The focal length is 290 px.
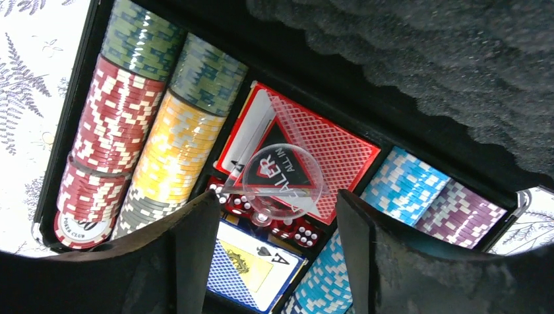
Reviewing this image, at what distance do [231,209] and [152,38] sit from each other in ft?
0.39

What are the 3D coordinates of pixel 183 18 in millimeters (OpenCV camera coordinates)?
(-51, -76, 156)

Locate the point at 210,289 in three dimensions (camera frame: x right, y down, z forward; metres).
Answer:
(-0.053, 0.106, 0.225)

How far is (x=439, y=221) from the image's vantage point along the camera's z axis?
184 millimetres

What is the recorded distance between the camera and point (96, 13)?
0.544 ft

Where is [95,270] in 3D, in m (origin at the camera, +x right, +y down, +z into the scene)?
(-0.032, 0.020, 0.050)

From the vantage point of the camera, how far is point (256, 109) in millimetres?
182

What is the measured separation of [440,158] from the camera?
0.559 ft

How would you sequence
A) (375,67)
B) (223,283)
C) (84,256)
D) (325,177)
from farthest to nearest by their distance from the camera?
(223,283), (325,177), (375,67), (84,256)

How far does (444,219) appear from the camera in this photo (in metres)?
0.18

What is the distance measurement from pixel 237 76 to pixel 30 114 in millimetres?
179

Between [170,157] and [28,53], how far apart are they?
0.470 ft

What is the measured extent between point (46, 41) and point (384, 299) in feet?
0.86

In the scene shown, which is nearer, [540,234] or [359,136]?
[359,136]

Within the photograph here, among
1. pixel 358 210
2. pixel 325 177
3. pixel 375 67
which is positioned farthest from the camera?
pixel 325 177

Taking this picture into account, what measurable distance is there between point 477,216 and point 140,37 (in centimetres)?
22.5

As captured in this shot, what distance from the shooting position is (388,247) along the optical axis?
78mm

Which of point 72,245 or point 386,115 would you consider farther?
point 72,245

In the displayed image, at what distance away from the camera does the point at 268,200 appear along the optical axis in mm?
192

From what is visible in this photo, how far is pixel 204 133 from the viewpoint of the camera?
17.5 centimetres

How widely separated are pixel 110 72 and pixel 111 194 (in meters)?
0.08

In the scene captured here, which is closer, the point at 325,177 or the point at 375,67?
the point at 375,67

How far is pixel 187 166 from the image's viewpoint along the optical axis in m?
0.18
